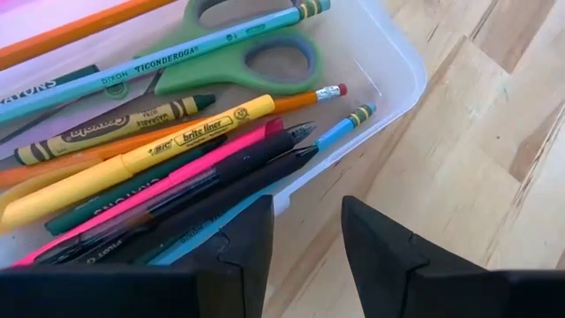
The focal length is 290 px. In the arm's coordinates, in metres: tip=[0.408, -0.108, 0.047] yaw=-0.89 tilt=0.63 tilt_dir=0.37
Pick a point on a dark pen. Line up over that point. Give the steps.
Dark pen: pixel (224, 192)
Going straight down, the gripper lands at: (285, 218)
Offset right in the image ≈ -0.032 m
Offset up in the image ≈ 0.009 m
Image right, in the arm's axes = (cos(yaw), sin(yaw)) = (cos(-0.89), sin(-0.89)) = (0.629, -0.777)
Image up, in the arm's axes = (-sin(yaw), cos(yaw)) = (0.777, 0.629)
Move = offset right × image right + offset up × image up = -0.032 × (0.629, -0.777) + 0.009 × (0.777, 0.629) = (-0.013, 0.031) m
Target = tip + move = (0.408, -0.108) + (-0.013, 0.031) = (0.395, -0.077) m
Distance to move = √((-0.013)² + 0.031²) = 0.034 m
Lined up before the move (within 0.02 m)? 0.034 ≥ 0.02, so no
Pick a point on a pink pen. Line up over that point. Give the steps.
Pink pen: pixel (177, 177)
Going straight down, the gripper lands at: (285, 218)
Offset right in the image ≈ -0.052 m
Offset up in the image ≈ 0.015 m
Image right, in the arm's axes = (cos(yaw), sin(yaw)) = (cos(-0.89), sin(-0.89)) = (0.629, -0.777)
Image up, in the arm's axes = (-sin(yaw), cos(yaw)) = (0.777, 0.629)
Move = offset right × image right + offset up × image up = -0.052 × (0.629, -0.777) + 0.015 × (0.777, 0.629) = (-0.021, 0.050) m
Target = tip + move = (0.408, -0.108) + (-0.021, 0.050) = (0.387, -0.058) m
Distance to move = √((-0.021)² + 0.050²) = 0.054 m
Lined up before the move (within 0.02 m)? 0.054 ≥ 0.02, so no
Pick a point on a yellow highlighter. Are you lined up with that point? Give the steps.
Yellow highlighter: pixel (133, 168)
Going straight down, the gripper lands at: (285, 218)
Offset right in the image ≈ -0.071 m
Offset up in the image ≈ 0.019 m
Image right, in the arm's axes = (cos(yaw), sin(yaw)) = (cos(-0.89), sin(-0.89)) = (0.629, -0.777)
Image up, in the arm's axes = (-sin(yaw), cos(yaw)) = (0.777, 0.629)
Move = offset right × image right + offset up × image up = -0.071 × (0.629, -0.777) + 0.019 × (0.777, 0.629) = (-0.030, 0.067) m
Target = tip + move = (0.408, -0.108) + (-0.030, 0.067) = (0.378, -0.041) m
Distance to move = √((-0.030)² + 0.067²) = 0.073 m
Lined up (within 0.02 m)? 0.073 ≥ 0.02, so no
